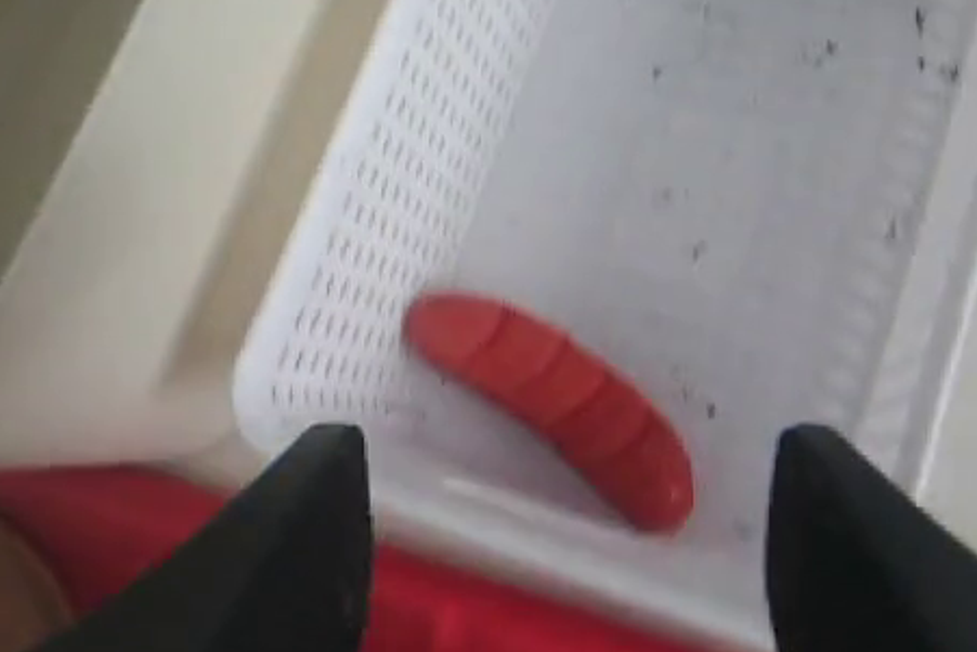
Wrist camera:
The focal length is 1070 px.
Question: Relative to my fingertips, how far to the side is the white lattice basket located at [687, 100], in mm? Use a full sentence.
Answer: The off-center distance of the white lattice basket located at [687, 100] from the gripper centerline is 38 mm right.

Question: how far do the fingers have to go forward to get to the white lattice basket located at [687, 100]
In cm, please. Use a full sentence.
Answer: To be level with the white lattice basket located at [687, 100], the gripper must still advance 21.3 cm.

